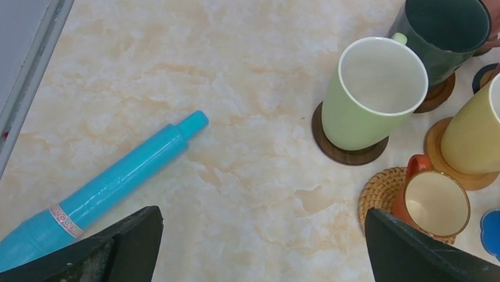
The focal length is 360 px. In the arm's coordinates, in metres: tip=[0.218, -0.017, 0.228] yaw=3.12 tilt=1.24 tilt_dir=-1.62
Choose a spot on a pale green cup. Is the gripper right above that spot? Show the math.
Pale green cup: pixel (377, 88)
Going straight down, the gripper lands at: (243, 270)
Error right in the image ≈ 0.129 m
Error up in the image ≈ 0.175 m
Image right, in the arm's axes = (cos(yaw), sin(yaw)) = (cos(3.12), sin(3.12)) = (-1.000, 0.022)
Image up, in the arm's axes = (-sin(yaw), cos(yaw)) = (-0.022, -1.000)
Move = error right · image right + error up · image up = 0.129 · (-1.000, 0.022) + 0.175 · (-0.022, -1.000) = (-0.133, -0.172) m
Goal = tip + move = (0.218, -0.017) + (-0.133, -0.172) = (0.085, -0.189) m
Length of the move = √((-0.133)² + (-0.172)²) = 0.217 m
Lined up (within 0.02 m)? 0.217 ≥ 0.02, so no
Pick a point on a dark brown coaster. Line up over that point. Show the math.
Dark brown coaster: pixel (437, 96)
Going straight down, the gripper lands at: (243, 270)
Error right in the image ≈ 0.228 m
Error up in the image ≈ 0.202 m
Image right, in the arm's axes = (cos(yaw), sin(yaw)) = (cos(3.12), sin(3.12)) = (-1.000, 0.022)
Image up, in the arm's axes = (-sin(yaw), cos(yaw)) = (-0.022, -1.000)
Move = error right · image right + error up · image up = 0.228 · (-1.000, 0.022) + 0.202 · (-0.022, -1.000) = (-0.232, -0.197) m
Goal = tip + move = (0.218, -0.017) + (-0.232, -0.197) = (-0.014, -0.214) m
Length of the move = √((-0.232)² + (-0.197)²) = 0.304 m
Lined up to begin with (within 0.02 m)? 0.304 ≥ 0.02, so no
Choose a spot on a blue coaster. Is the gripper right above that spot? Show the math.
Blue coaster: pixel (497, 221)
Going straight down, the gripper lands at: (243, 270)
Error right in the image ≈ 0.276 m
Error up in the image ≈ 0.054 m
Image right, in the arm's axes = (cos(yaw), sin(yaw)) = (cos(3.12), sin(3.12)) = (-1.000, 0.022)
Image up, in the arm's axes = (-sin(yaw), cos(yaw)) = (-0.022, -1.000)
Move = error right · image right + error up · image up = 0.276 · (-1.000, 0.022) + 0.054 · (-0.022, -1.000) = (-0.277, -0.048) m
Goal = tip + move = (0.218, -0.017) + (-0.277, -0.048) = (-0.059, -0.065) m
Length of the move = √((-0.277)² + (-0.048)²) = 0.281 m
Lined up (within 0.02 m)? 0.281 ≥ 0.02, so no
